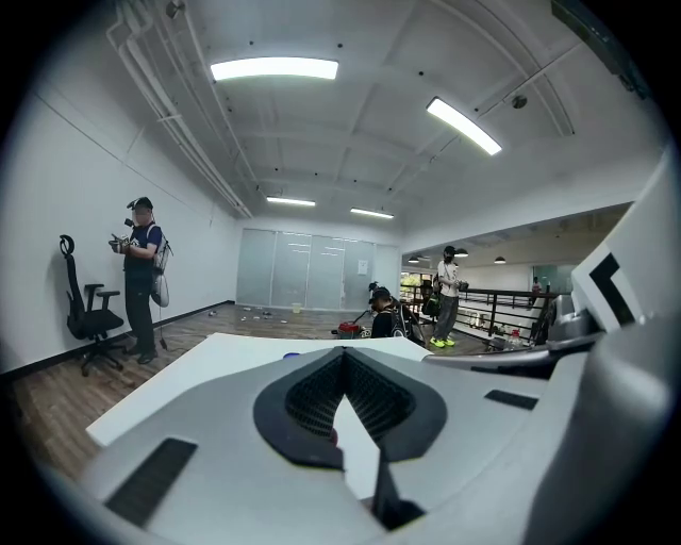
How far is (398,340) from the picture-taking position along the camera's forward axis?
714mm

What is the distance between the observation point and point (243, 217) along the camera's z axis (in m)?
4.420

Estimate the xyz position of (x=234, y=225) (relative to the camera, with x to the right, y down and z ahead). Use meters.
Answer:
(-3.159, -1.383, 4.141)

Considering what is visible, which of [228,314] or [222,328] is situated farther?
[228,314]

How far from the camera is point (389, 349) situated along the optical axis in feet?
1.985

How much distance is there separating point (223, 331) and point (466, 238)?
504.2cm

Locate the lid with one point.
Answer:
(291, 356)

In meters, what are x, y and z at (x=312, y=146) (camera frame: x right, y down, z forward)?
(-0.615, -2.635, 2.840)

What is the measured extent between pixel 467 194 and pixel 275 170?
15.502 ft

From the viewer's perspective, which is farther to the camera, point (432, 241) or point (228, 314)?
point (432, 241)

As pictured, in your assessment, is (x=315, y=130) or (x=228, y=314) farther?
(x=228, y=314)

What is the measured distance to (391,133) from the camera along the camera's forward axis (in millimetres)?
2357

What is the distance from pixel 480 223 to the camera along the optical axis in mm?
2635

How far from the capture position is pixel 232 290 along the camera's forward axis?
4153mm

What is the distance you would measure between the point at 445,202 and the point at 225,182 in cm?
505.0

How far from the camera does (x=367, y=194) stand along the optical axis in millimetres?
4171

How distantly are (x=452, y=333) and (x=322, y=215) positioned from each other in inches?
188.38

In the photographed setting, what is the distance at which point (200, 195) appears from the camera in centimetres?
250.3
